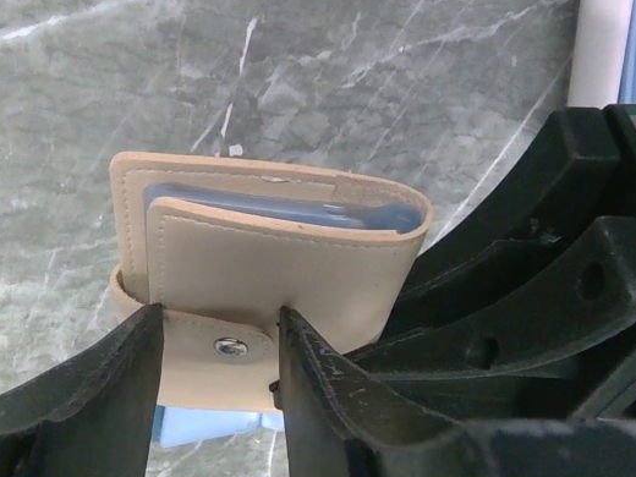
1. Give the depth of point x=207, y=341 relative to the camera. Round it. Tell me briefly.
That's 6 inches.
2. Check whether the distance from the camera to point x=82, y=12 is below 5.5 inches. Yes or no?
No.
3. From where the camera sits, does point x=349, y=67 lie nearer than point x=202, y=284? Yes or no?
No.
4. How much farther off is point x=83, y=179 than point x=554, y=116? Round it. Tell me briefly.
That's about 4 inches.
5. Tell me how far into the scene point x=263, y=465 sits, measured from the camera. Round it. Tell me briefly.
Maybe 13 inches.
